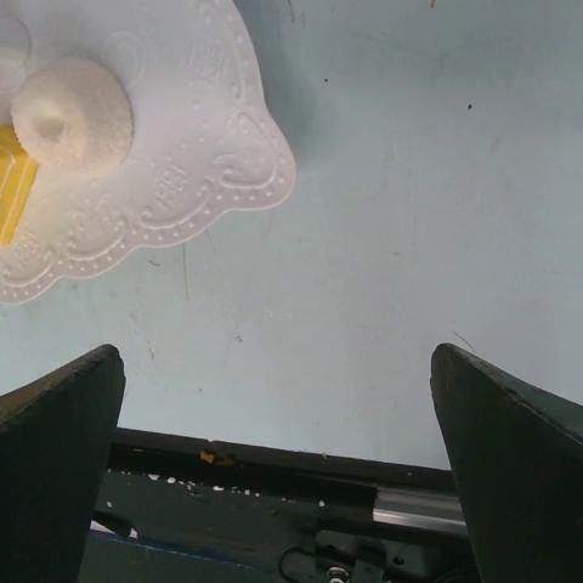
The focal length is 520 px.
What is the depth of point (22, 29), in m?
0.258
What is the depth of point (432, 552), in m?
0.297
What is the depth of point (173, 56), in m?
0.245
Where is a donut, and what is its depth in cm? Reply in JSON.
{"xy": [69, 103], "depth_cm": 23.8}
